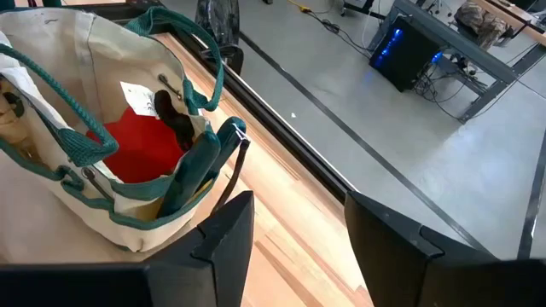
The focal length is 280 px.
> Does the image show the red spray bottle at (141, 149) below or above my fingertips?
Above.
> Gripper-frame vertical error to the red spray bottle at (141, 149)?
Down by 27 mm.
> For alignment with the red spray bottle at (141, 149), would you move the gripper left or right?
left
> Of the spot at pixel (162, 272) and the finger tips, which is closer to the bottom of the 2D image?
The spot at pixel (162, 272).
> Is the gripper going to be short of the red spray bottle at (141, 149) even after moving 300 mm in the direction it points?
No.
